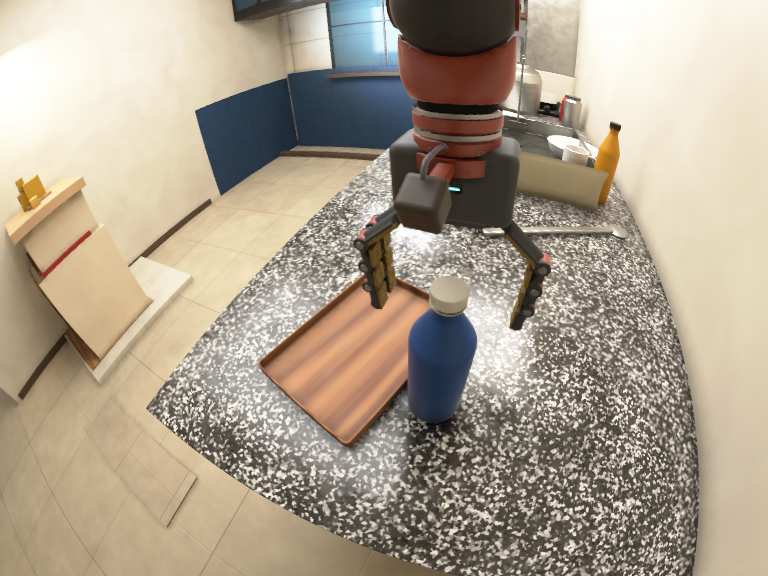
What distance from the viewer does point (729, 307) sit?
0.881 ft

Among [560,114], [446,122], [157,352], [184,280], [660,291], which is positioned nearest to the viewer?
[446,122]

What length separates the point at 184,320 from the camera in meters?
1.751

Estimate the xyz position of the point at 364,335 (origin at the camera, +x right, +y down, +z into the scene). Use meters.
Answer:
(-0.029, 0.070, 0.464)

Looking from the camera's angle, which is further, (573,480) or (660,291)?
(660,291)

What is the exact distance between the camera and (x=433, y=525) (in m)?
0.271

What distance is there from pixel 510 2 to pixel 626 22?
1.206 metres

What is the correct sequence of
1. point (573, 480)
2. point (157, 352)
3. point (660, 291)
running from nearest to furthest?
point (573, 480) < point (660, 291) < point (157, 352)

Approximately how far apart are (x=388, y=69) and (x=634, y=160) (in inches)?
120.25

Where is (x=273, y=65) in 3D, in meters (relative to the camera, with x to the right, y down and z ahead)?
(-1.356, -2.731, 3.060)

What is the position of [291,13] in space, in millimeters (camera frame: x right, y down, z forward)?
(-1115, -3308, 2693)

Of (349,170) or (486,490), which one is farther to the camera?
(349,170)

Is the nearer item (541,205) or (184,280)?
(541,205)

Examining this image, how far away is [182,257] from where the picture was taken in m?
2.261

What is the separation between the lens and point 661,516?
212 mm

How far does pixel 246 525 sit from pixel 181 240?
2.434 meters

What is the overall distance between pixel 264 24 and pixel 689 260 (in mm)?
4270

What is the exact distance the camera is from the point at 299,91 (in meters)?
3.410

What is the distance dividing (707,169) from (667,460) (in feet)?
1.661

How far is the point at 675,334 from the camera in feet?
1.336

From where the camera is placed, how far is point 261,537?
2.947 ft

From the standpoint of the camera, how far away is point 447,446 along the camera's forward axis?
0.338 metres

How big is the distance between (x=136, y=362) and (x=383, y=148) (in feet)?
11.085
